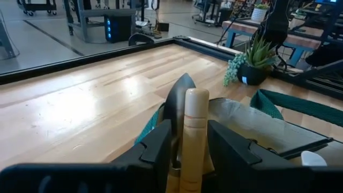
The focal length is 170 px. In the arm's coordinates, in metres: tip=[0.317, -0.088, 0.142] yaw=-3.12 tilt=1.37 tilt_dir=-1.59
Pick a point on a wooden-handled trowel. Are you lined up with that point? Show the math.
Wooden-handled trowel: at (194, 126)
Going straight down, the gripper lands at: (188, 128)
Error right in the image ≈ 0.002 m
Error up in the image ≈ -0.005 m
Image right, in the arm's axes = (cos(yaw), sin(yaw)) = (cos(-3.12), sin(-3.12)) = (-1.000, -0.022)
Image up, in the arm's axes = (-sin(yaw), cos(yaw)) = (0.022, -1.000)
Move = error right · image right + error up · image up = 0.002 · (-1.000, -0.022) + (-0.005) · (0.022, -1.000) = (-0.002, 0.005) m
Goal = tip + move = (0.317, -0.088) + (-0.002, 0.005) = (0.315, -0.083) m
Length of the move = √((-0.002)² + 0.005²) = 0.005 m
Lined up (within 0.02 m)? 0.005 < 0.02, so yes
